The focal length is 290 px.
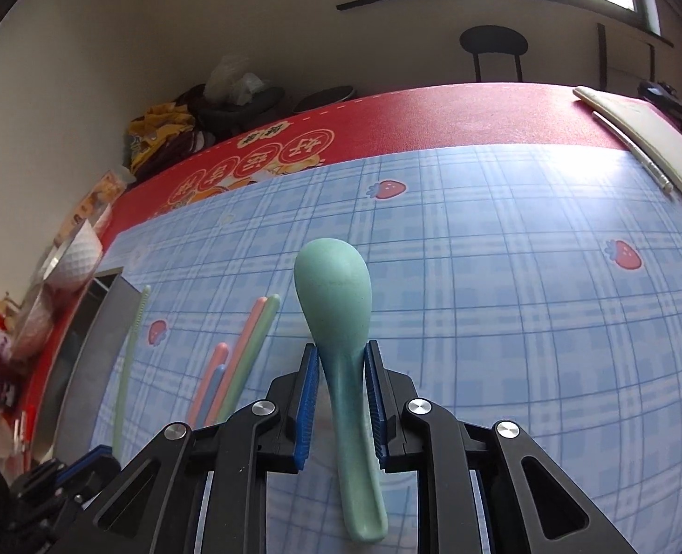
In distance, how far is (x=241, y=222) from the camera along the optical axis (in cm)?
25.8

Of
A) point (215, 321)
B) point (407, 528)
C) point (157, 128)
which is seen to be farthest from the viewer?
point (157, 128)

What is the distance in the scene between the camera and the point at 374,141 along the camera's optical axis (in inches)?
10.79

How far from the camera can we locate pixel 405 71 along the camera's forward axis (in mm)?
854

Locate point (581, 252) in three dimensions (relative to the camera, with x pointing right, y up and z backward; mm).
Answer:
(144, 16, -127)

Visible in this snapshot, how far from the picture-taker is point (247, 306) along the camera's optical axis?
187mm

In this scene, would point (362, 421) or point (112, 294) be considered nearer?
point (362, 421)

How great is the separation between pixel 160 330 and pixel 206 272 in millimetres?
65

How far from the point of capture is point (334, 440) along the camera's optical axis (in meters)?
0.117

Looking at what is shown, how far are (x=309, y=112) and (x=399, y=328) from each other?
15.81 inches

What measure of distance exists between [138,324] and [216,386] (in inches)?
5.60

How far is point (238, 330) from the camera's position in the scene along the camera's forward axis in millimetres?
178

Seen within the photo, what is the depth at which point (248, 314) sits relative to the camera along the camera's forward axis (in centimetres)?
18.3

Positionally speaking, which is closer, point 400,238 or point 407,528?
point 407,528

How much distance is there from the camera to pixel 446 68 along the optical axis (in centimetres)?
80.5

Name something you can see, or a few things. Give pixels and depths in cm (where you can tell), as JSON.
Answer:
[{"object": "green spoon", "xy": [333, 287], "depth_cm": 12.2}, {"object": "pen", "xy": [647, 162]}]

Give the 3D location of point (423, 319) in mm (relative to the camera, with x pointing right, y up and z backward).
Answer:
(42, -21, -141)

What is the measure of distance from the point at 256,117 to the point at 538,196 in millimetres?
978
